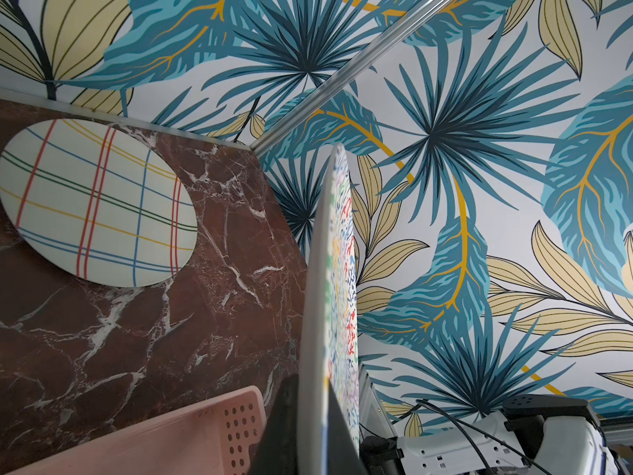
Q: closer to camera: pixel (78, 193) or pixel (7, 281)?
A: pixel (7, 281)
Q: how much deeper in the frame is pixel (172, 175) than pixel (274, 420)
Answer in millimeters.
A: 421
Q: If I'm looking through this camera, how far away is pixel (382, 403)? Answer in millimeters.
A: 866
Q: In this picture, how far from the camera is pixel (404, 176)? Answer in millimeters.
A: 734
